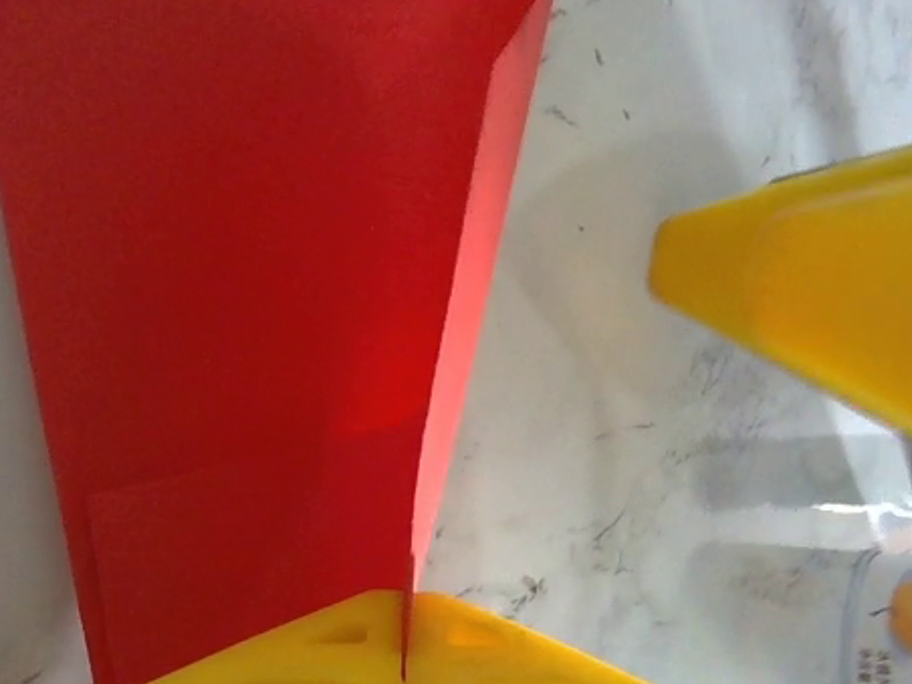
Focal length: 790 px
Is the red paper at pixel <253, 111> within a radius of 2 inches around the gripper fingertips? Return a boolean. False
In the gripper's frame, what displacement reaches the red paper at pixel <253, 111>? 0.8 inches left / 2.1 inches up / 1.7 inches forward
